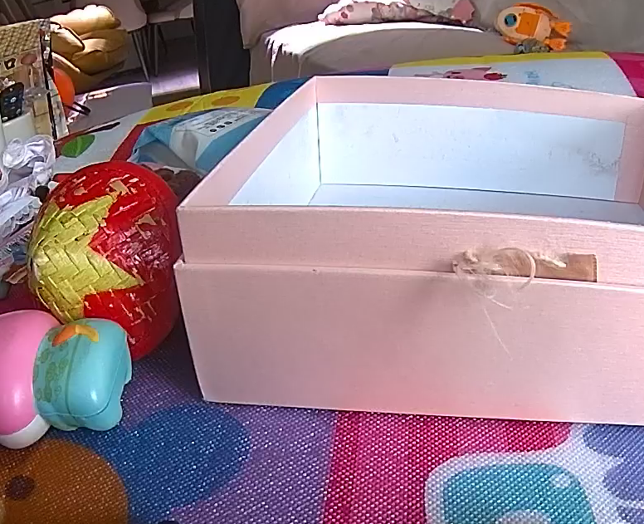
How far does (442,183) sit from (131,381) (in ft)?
0.622

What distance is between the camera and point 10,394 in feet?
0.560

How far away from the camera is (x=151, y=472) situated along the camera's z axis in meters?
0.171

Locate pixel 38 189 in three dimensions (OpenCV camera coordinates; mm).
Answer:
(-170, -49, 345)

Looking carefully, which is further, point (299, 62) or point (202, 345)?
point (299, 62)

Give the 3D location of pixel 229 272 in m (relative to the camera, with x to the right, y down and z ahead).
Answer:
(-0.025, 0.003, 0.167)

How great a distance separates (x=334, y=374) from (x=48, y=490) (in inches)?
3.74

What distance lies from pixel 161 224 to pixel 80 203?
1.21 inches

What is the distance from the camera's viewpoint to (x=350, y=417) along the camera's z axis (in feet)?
0.616

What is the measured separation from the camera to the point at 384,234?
6.19 inches

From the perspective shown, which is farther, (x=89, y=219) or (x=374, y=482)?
(x=89, y=219)

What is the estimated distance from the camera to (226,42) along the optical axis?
2268 millimetres

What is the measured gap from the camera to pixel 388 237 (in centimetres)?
15.7

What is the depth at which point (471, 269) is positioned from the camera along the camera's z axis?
15.5cm

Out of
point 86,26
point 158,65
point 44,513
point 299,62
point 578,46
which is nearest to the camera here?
point 44,513

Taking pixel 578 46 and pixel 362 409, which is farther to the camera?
pixel 578 46

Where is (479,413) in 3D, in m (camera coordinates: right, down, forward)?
(0.047, 0.045, 0.178)

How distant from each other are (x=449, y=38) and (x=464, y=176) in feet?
4.137

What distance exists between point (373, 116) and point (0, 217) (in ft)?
0.701

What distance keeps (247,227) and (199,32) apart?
2402 mm

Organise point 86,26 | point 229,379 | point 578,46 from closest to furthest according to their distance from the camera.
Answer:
1. point 229,379
2. point 578,46
3. point 86,26

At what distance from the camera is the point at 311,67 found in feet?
4.746

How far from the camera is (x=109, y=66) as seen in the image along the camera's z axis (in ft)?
7.291
